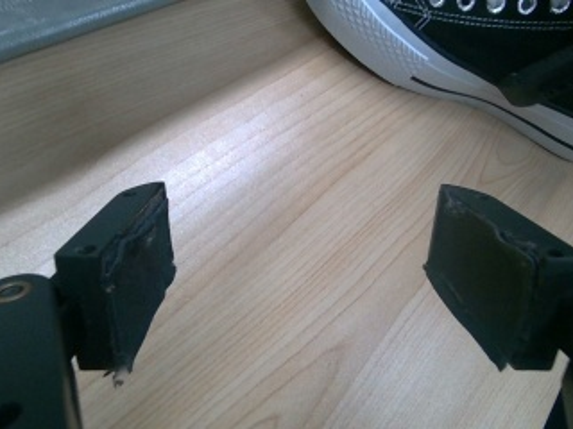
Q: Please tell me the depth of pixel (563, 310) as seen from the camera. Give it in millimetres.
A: 73 millimetres.
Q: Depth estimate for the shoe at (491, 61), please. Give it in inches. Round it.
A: 9 inches.
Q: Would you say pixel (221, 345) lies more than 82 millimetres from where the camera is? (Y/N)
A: Y.
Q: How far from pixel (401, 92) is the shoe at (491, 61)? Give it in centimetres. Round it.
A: 5 centimetres.
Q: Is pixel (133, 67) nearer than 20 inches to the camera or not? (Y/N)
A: Y.
